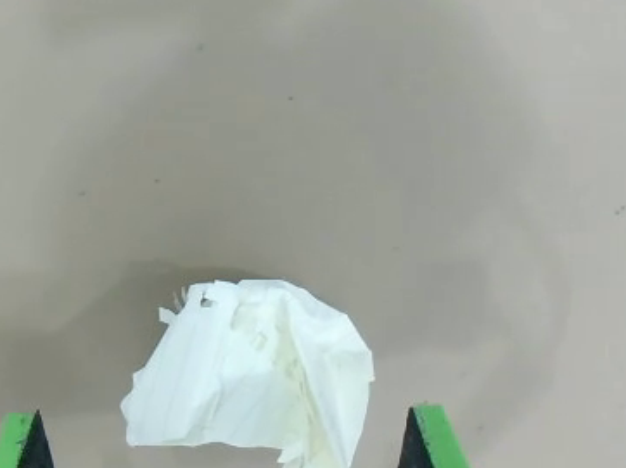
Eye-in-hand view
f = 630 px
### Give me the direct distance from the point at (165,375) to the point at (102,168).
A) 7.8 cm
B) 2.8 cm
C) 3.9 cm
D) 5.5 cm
D

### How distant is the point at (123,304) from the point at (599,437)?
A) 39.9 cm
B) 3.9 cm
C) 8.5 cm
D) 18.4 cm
D

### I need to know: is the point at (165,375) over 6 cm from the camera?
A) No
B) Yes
B

